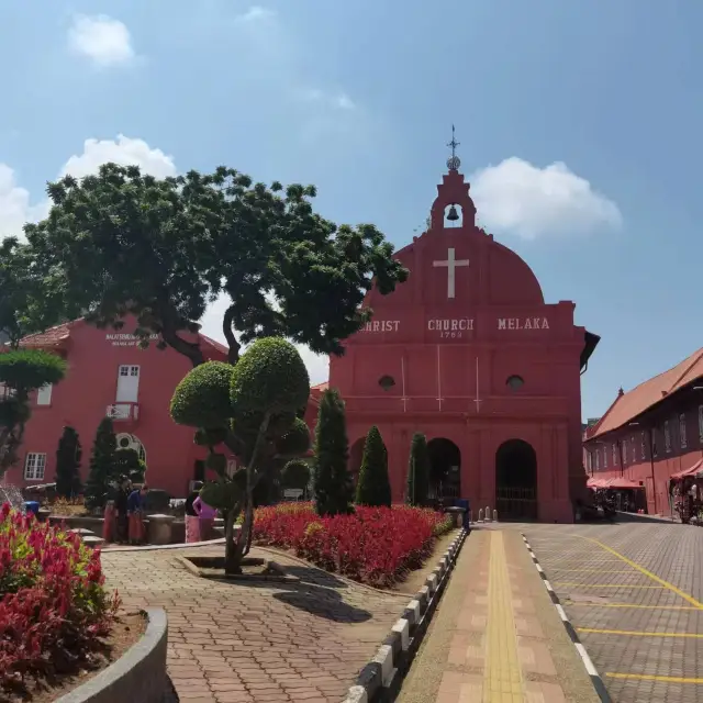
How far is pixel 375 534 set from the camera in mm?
11484

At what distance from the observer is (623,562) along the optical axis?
1473cm

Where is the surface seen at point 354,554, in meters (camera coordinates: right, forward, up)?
(0.04, 10.31, -3.13)

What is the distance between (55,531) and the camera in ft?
19.5

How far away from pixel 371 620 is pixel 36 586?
4.44m

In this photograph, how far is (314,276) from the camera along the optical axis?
19172 mm

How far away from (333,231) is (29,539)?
17723 mm

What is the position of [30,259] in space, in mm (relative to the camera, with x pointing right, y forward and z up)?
(-10086, 20984, 2879)

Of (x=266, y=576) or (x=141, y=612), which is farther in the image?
(x=266, y=576)

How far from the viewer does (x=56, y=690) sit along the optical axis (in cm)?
340

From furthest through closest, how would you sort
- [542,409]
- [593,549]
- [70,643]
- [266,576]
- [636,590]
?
[542,409] > [593,549] > [636,590] > [266,576] > [70,643]

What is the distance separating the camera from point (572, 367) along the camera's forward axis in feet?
100

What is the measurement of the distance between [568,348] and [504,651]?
2565cm

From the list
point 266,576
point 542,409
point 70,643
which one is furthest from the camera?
point 542,409

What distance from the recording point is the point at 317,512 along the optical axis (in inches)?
571

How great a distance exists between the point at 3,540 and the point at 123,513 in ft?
34.5

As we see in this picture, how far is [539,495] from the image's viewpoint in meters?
27.6

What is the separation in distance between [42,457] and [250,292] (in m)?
14.4

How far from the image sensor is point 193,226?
19266 millimetres

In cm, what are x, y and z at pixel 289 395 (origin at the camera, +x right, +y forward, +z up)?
(-82, 880, -59)

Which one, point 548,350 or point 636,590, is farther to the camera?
point 548,350

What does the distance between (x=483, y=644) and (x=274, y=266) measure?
13929mm

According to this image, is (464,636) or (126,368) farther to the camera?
(126,368)
